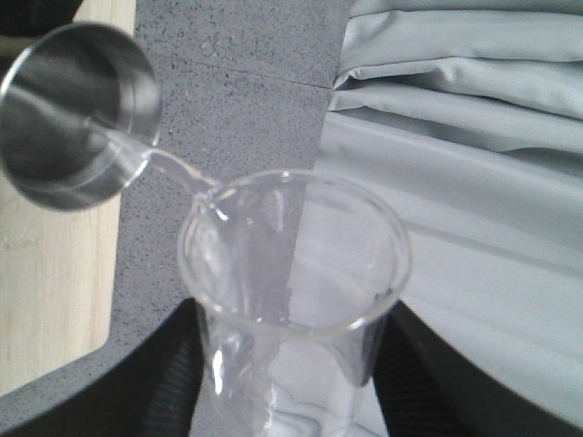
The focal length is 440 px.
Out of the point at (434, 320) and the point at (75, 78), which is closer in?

point at (75, 78)

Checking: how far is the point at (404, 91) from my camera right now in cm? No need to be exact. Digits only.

51

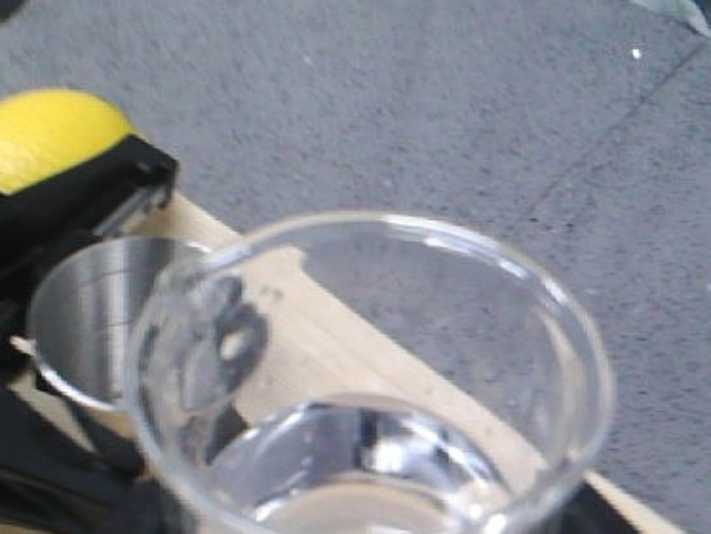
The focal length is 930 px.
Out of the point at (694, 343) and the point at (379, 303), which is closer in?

point at (379, 303)

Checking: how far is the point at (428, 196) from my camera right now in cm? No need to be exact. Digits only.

45

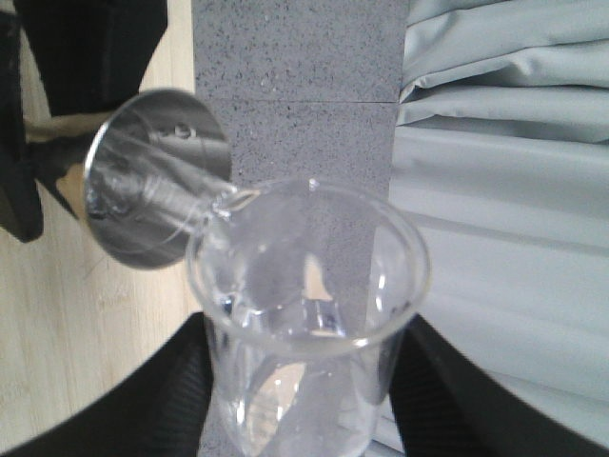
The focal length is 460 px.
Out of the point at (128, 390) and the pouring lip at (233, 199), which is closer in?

point at (128, 390)

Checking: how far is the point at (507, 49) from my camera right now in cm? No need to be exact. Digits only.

47

